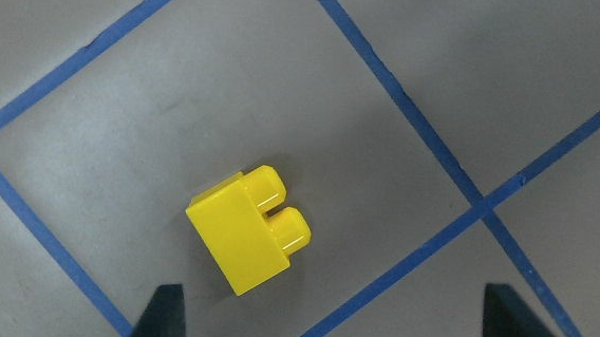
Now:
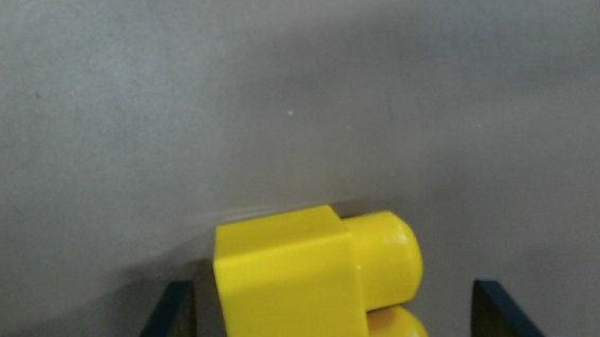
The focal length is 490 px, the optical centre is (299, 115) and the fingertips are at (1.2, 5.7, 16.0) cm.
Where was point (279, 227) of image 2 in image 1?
[215, 188]
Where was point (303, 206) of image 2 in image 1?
[229, 175]
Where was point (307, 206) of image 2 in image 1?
[231, 175]
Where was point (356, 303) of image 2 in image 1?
[252, 209]
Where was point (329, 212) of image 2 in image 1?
[239, 174]
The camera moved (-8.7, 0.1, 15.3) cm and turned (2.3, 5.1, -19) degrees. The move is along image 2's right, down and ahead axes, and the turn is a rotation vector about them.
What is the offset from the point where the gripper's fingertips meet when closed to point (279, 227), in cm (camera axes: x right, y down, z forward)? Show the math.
Same point in image 1: (215, 188)
Lens distortion: small
With the camera's turn undone = (215, 188) rotated by (-2.3, -5.1, 19) degrees = (146, 170)
Disparity in x = 146 − 279 = -133 px
Pixels from centre = 146 − 299 = -153 px
Depth = (focal length × move right − pixels from centre × move ahead) ÷ disparity = (490 × (-8.7) − (-153) × 15.3) ÷ (-133) = (-4263 − (-2340.9)) ÷ (-133) = -1922.1 ÷ (-133) = 14.5 cm
Right of the camera = (x − centre x) × depth ÷ focal length = (279 − 299) × 14.5 ÷ 490 = -0.6 cm
Down from the camera = (y − centre y) × depth ÷ focal length = (227 − 115) × 14.5 ÷ 490 = 3.3 cm
Offset = (right, down, depth) − fingertips = (-0.6, 3.3, 14.5) − (1.2, 5.7, 16.0) = (-1.8, -2.4, -1.5) cm
Between the fingers? no
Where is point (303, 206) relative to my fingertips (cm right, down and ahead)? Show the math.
Same point in image 1: (229, 175)
Lens distortion: small
With the camera's turn undone = (229, 175) rotated by (-2.3, -5.1, 19) degrees = (165, 162)
Disparity in x = 165 − 303 = -138 px
Pixels from centre = 165 − 299 = -134 px
Depth = (focal length × move right − pixels from centre × move ahead) ÷ disparity = (490 × (-8.7) − (-134) × 15.3) ÷ (-138) = (-4263 − (-2050.2)) ÷ (-138) = -2212.8 ÷ (-138) = 16.0 cm
Right of the camera = (x − centre x) × depth ÷ focal length = (303 − 299) × 16.0 ÷ 490 = 0.1 cm
Down from the camera = (y − centre y) × depth ÷ focal length = (206 − 115) × 16.0 ÷ 490 = 3.0 cm
Offset = (right, down, depth) − fingertips = (0.1, 3.0, 16.0) − (1.2, 5.7, 16.0) = (-1.1, -2.7, 0.0) cm
Between the fingers? no
